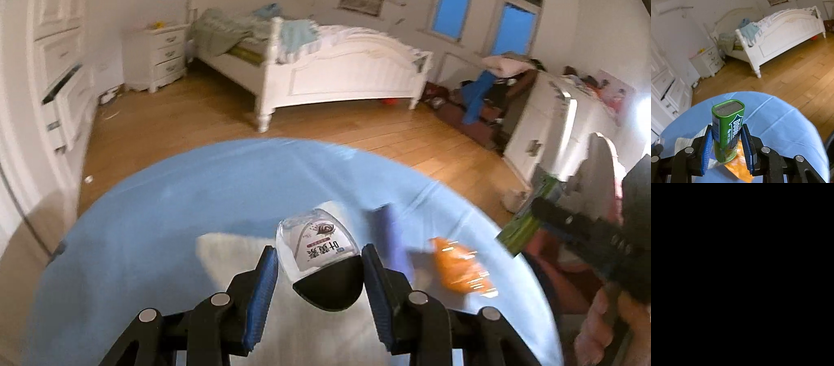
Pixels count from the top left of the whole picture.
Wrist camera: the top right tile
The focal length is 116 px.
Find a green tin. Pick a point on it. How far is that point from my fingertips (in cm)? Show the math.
Where the fingertips would meet: at (726, 132), depth: about 12.9 cm
Green tin: at (727, 126), depth: about 10.1 cm
Forward = object depth - fingertip depth = 10.1 - 12.9 = -2.8 cm
Right of the fingertips: about 0.1 cm
Down from the fingertips: about -1.4 cm
Total distance = sqrt(forward^2 + right^2 + down^2) = sqrt((-2.8)^2 + 0.1^2 + (-1.4)^2) = 3.1 cm
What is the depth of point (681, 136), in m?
0.366
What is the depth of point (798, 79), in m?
1.086
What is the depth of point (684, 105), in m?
1.638
